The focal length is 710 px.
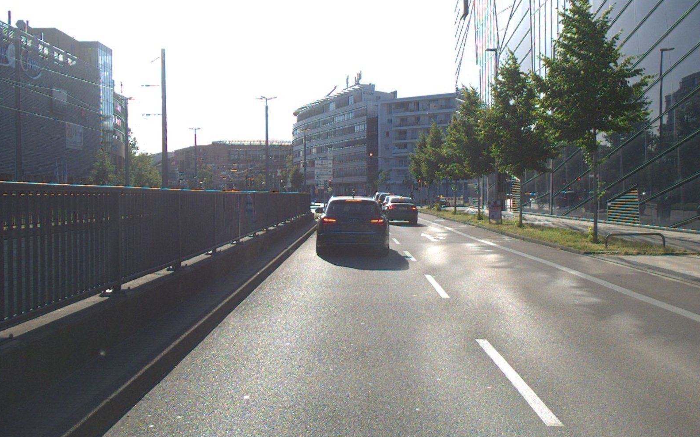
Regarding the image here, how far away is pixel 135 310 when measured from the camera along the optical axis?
696cm

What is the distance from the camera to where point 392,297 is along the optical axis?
1001cm

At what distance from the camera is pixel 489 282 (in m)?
12.0

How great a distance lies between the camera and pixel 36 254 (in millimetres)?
5177

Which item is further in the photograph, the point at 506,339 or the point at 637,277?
the point at 637,277

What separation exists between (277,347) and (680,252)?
1319 centimetres

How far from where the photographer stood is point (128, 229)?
733 centimetres

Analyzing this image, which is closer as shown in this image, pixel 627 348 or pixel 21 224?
pixel 21 224

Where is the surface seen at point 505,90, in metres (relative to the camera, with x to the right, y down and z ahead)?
(6.84, -5.36, 31.10)

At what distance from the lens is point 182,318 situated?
24.2ft

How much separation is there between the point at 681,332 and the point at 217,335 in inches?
198

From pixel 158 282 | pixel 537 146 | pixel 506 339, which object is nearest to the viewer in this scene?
pixel 506 339

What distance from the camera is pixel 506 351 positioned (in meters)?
6.73

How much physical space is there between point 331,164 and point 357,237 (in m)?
62.6

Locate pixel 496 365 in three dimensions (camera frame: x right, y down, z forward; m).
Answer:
(1.28, 1.22, 6.23)

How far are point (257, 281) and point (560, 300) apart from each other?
461 centimetres

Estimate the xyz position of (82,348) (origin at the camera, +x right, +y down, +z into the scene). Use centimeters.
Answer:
(-206, 96, 560)

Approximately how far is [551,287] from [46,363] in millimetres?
8037

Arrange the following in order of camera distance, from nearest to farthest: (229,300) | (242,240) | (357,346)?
(357,346) → (229,300) → (242,240)

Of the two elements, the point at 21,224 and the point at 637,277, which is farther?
the point at 637,277

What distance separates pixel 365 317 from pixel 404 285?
2.90 m

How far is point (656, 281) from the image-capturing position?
12.2 meters

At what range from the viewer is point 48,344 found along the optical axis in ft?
16.4
